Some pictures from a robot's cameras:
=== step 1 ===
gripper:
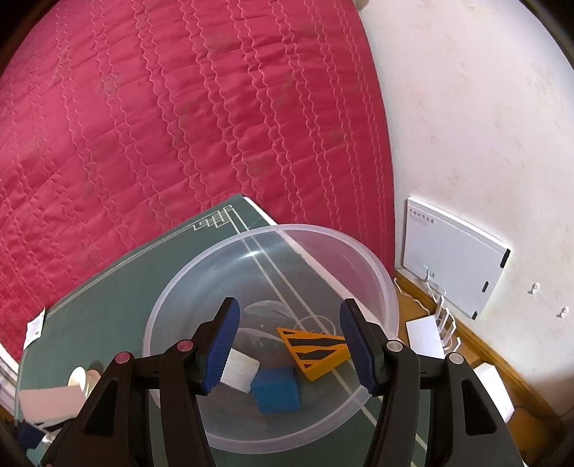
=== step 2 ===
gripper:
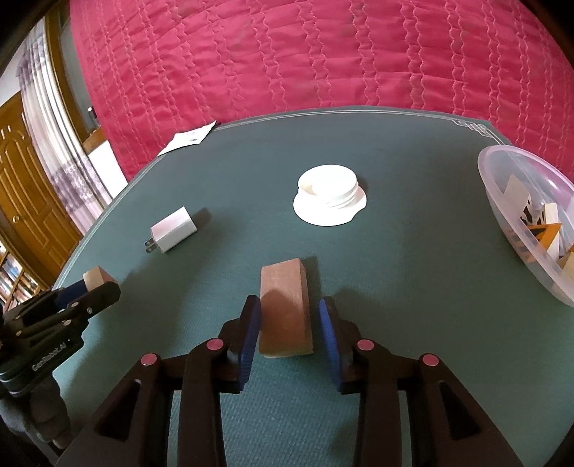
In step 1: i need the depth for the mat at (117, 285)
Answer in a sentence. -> The camera's distance to the mat at (117, 285) comes out to 31.0 cm.
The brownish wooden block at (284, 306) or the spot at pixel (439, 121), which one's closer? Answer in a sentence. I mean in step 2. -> Of the spot at pixel (439, 121) and the brownish wooden block at (284, 306), nearest the camera position is the brownish wooden block at (284, 306).
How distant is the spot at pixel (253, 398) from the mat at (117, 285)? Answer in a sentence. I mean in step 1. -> As the crow flies, the mat at (117, 285) to the spot at pixel (253, 398) is 33.2 cm.
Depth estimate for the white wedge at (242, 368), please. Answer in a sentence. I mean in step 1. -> The white wedge at (242, 368) has a depth from the camera of 14.6 cm.
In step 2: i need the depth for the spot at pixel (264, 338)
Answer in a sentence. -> The spot at pixel (264, 338) has a depth from the camera of 10.7 cm.
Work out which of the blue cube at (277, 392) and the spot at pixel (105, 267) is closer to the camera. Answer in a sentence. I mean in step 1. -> Comparing how far the blue cube at (277, 392) and the spot at pixel (105, 267) are from the camera, the nearer is the blue cube at (277, 392).
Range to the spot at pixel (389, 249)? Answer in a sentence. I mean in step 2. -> From where the picture was taken, the spot at pixel (389, 249) is about 14.9 cm away.
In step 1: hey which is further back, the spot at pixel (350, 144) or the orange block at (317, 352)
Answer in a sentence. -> In terms of distance to the camera, between the spot at pixel (350, 144) and the orange block at (317, 352) the larger belongs to the spot at pixel (350, 144).
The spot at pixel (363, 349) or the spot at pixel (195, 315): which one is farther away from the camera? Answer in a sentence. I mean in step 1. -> Checking the spot at pixel (363, 349) against the spot at pixel (195, 315), the farther from the camera turns out to be the spot at pixel (195, 315).
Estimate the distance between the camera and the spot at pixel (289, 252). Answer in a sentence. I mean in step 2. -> Along the camera's viewing axis, the spot at pixel (289, 252) is 16.8 cm out.
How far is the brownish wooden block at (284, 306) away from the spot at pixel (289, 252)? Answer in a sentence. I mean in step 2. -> The Euclidean distance from the brownish wooden block at (284, 306) to the spot at pixel (289, 252) measures 5.6 cm.
